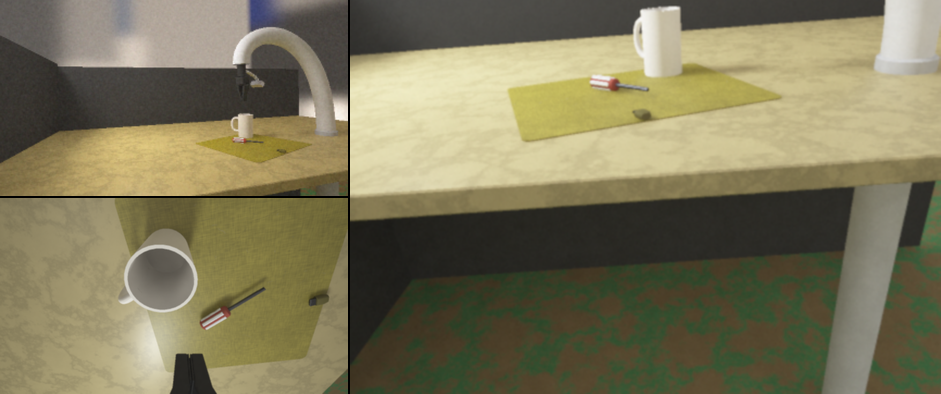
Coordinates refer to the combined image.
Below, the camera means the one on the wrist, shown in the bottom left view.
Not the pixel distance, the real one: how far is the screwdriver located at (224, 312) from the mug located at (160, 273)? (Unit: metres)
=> It's about 0.125 metres.
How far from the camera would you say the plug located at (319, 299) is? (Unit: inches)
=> About 10.6 inches from the camera.
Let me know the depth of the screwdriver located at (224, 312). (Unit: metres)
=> I'd estimate 0.272 metres.
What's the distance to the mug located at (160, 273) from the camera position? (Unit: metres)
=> I'd say 0.247 metres.
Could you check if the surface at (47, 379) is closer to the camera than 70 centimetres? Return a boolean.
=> True
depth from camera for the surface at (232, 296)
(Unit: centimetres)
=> Its depth is about 27.8 centimetres.
